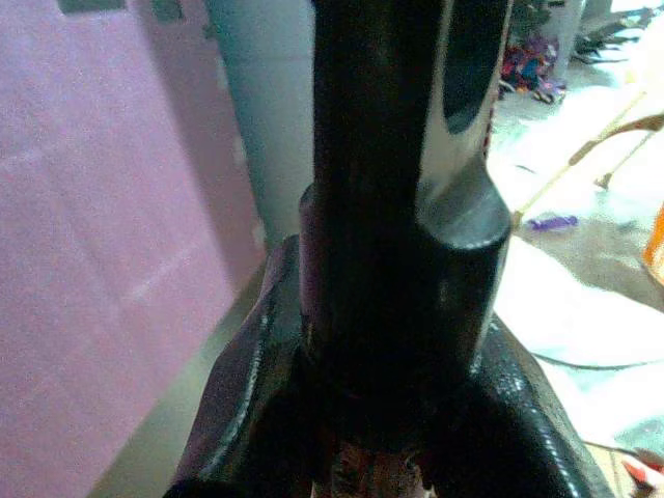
Tell me: the spot at pixel (192, 271) or the spot at pixel (108, 125), which is nearer the camera? Use a full sentence. -> Of the spot at pixel (192, 271) and the spot at pixel (108, 125), the camera is closer to the spot at pixel (108, 125).
How far is the spot at pixel (191, 357) from me, looking through this camera? A rough figure will do. Use a full sentence. -> The camera is separated from the spot at pixel (191, 357) by 543 millimeters.
What depth does the camera see the spot at pixel (602, 388) at? A rough figure will do. Use a full sentence. -> The camera depth at the spot at pixel (602, 388) is 957 millimeters.
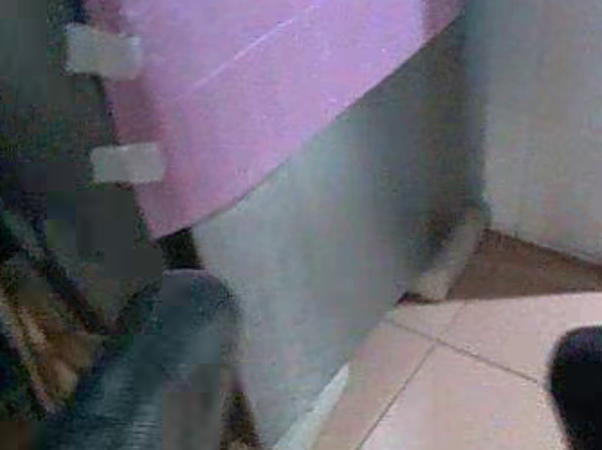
Tell me: the spot at pixel (105, 125) or the spot at pixel (429, 348), which is nearer the camera? Use a full sentence. -> Of the spot at pixel (105, 125) and the spot at pixel (429, 348), the camera is closer to the spot at pixel (105, 125).
How far is the spot at pixel (71, 402) from me, looking through this camera? A rough figure will do. Use a full sentence. -> The camera is separated from the spot at pixel (71, 402) by 72 millimeters.
What depth does the camera see the spot at pixel (242, 276) at? A rough figure will do. Use a full sentence. -> The camera depth at the spot at pixel (242, 276) is 801 millimeters.
